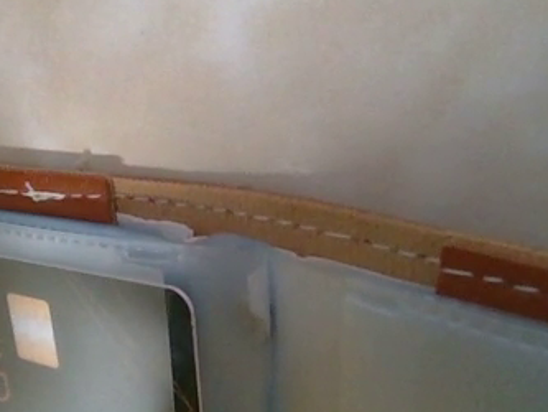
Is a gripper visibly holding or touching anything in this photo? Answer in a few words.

No, no gripper is visible.

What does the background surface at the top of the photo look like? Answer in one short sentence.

It is a plain, pale beige-grey surface with soft shadows.

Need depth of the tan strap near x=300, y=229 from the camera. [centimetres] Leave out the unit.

7.4

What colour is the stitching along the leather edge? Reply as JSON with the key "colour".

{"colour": "white"}

